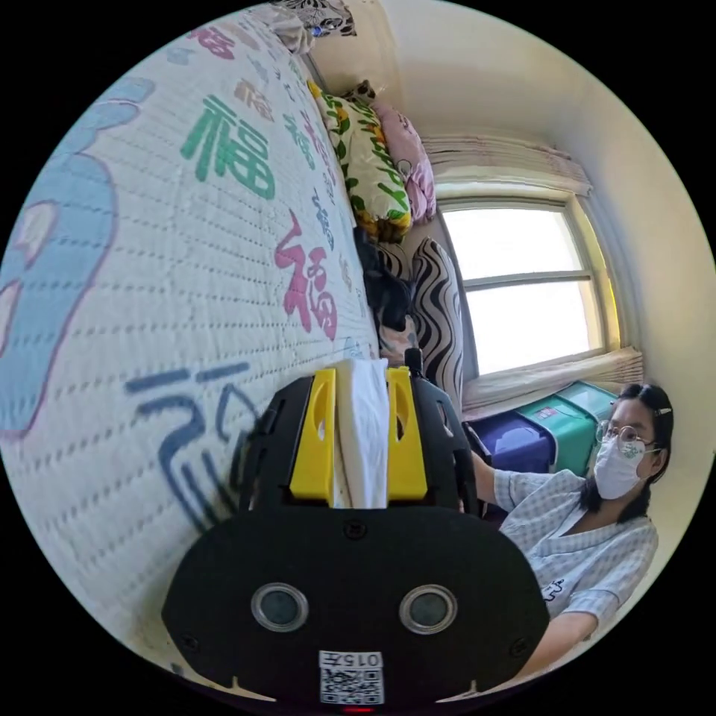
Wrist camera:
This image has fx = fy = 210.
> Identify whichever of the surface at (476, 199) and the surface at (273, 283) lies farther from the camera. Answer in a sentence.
The more distant is the surface at (476, 199).
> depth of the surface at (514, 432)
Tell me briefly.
Looks like 107.0 cm.
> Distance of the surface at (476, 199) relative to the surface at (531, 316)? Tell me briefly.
Best guess: 135.7 cm.
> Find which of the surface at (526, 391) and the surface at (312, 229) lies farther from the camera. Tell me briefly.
The surface at (526, 391), I'd say.
